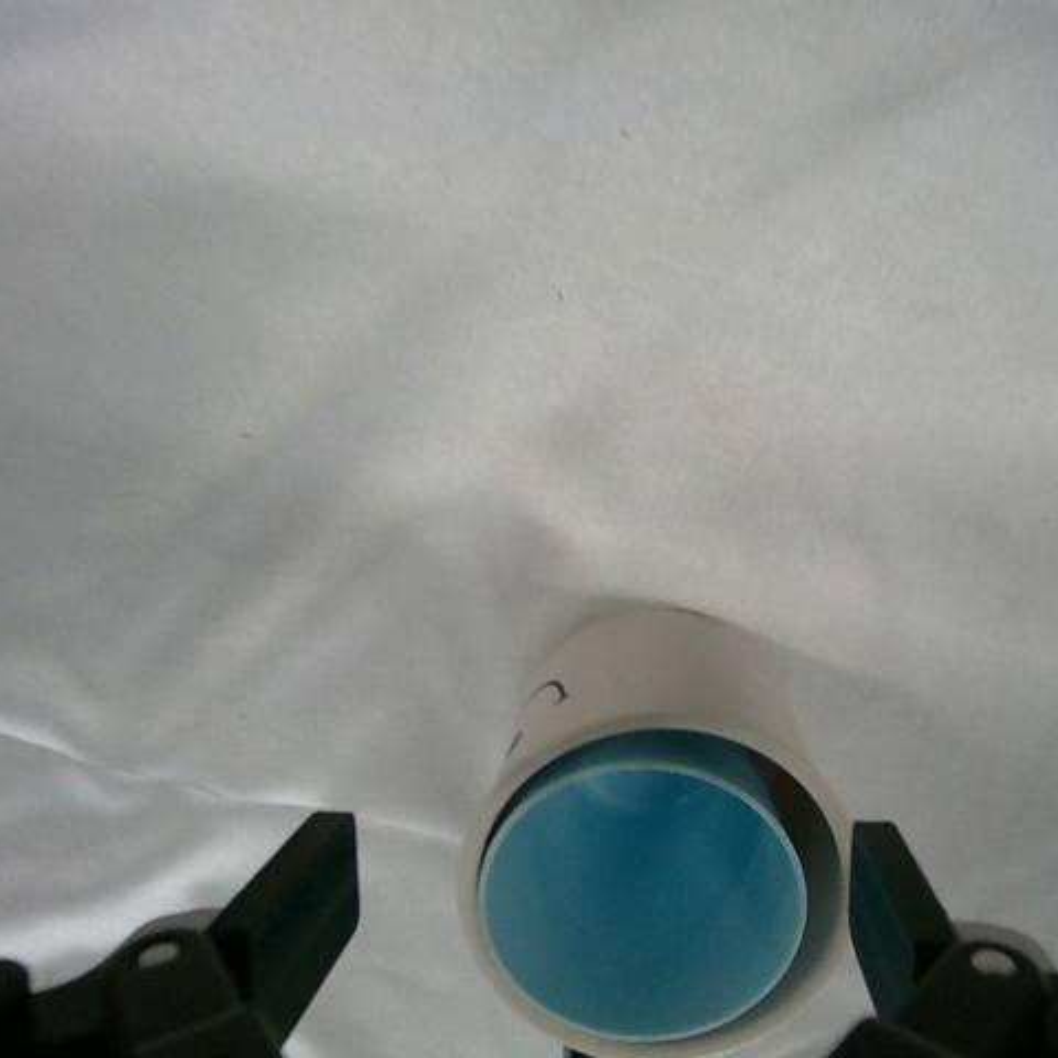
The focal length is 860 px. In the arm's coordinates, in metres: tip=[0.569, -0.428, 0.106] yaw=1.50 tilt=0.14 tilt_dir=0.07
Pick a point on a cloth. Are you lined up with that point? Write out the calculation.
Cloth: pixel (400, 340)
Where the gripper would land: (618, 670)
Error right in the picture ≈ -0.057 m
Error up in the picture ≈ 0.098 m
Picture right, in the arm's axes = (cos(yaw), sin(yaw)) = (cos(1.50), sin(1.50)) = (0.071, 0.997)
Picture up, in the arm's axes = (-sin(yaw), cos(yaw)) = (-0.997, 0.071)
Move = error right × picture right + error up × picture up = -0.057 × (0.071, 0.997) + 0.098 × (-0.997, 0.071) = (-0.102, -0.050) m
New position = tip + move = (0.569, -0.428) + (-0.102, -0.050) = (0.467, -0.478) m
Length of the move = √((-0.102)² + (-0.050)²) = 0.114 m
Lined up (within 0.02 m)? 0.114 ≥ 0.02, so no
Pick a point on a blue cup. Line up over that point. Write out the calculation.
Blue cup: pixel (620, 931)
Where the gripper would land: (618, 670)
Error right in the picture ≈ 0.001 m
Error up in the picture ≈ -0.044 m
Picture right, in the arm's axes = (cos(yaw), sin(yaw)) = (cos(1.50), sin(1.50)) = (0.071, 0.997)
Picture up, in the arm's axes = (-sin(yaw), cos(yaw)) = (-0.997, 0.071)
Move = error right × picture right + error up × picture up = 0.001 × (0.071, 0.997) + (-0.044) × (-0.997, 0.071) = (0.044, -0.002) m
New position = tip + move = (0.569, -0.428) + (0.044, -0.002) = (0.613, -0.430) m
Length of the move = √(0.044² + (-0.002)²) = 0.044 m
Lined up before moving (within 0.02 m)? 0.044 ≥ 0.02, so no
